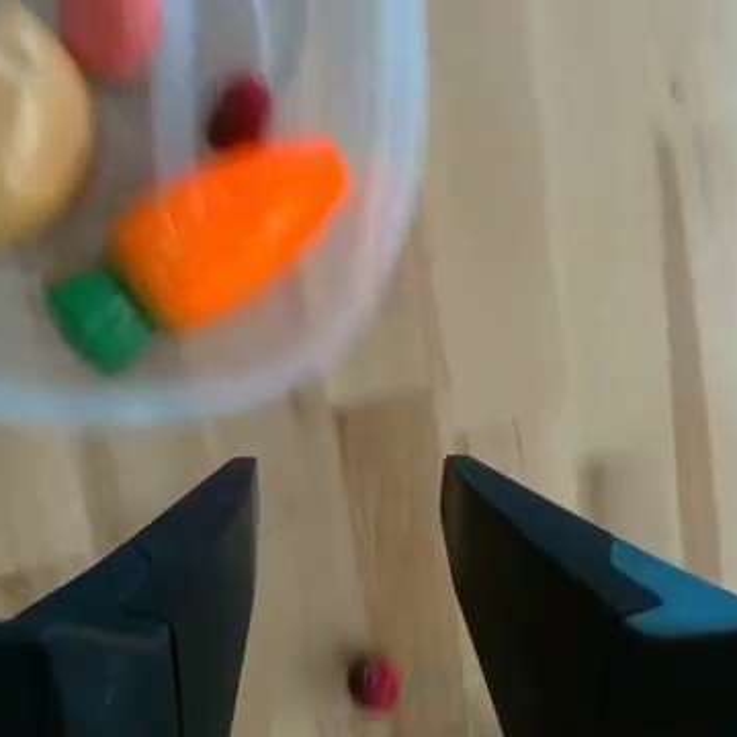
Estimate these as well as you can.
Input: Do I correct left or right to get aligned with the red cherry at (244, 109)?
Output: Left.
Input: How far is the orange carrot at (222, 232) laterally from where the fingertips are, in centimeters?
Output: 2.9 centimeters left.
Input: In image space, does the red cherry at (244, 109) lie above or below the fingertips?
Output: Above.
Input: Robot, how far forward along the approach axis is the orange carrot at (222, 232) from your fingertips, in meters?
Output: Around 0.088 meters.
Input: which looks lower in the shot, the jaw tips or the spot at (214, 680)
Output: The spot at (214, 680).
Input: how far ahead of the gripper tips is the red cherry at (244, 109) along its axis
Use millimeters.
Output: Around 126 millimeters.
